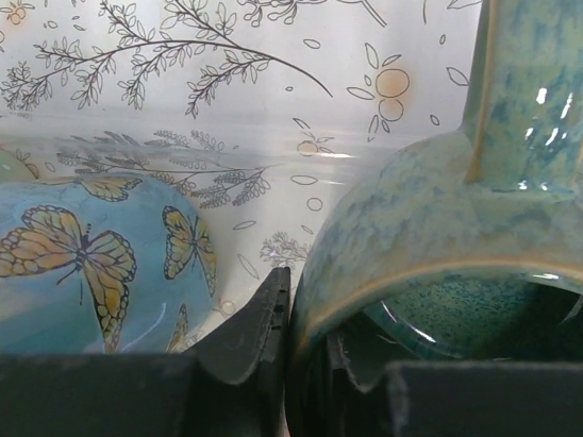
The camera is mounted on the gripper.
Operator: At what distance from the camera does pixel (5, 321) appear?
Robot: Close to 10.4 cm.
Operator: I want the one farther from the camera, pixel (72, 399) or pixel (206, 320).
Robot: Pixel (206, 320) is the more distant one.
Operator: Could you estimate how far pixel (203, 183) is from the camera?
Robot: Depth: 20.5 cm.
